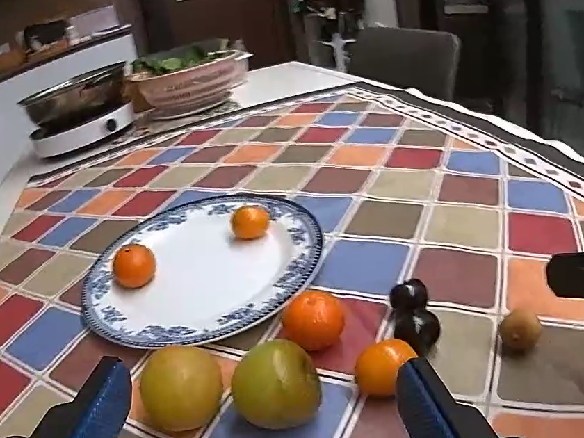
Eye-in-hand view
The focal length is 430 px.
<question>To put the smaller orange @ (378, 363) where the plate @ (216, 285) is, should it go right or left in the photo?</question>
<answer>Left</answer>
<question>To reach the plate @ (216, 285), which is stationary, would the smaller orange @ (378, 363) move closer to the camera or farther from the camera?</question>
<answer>Farther</answer>
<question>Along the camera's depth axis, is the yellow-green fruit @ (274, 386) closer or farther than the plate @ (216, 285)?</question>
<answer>Closer</answer>
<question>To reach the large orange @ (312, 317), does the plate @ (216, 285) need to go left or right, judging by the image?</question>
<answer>Right</answer>
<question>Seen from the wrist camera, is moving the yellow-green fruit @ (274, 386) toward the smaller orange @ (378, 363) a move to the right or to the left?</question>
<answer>Right</answer>
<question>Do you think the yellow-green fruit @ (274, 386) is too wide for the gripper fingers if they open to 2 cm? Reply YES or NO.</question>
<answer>YES</answer>
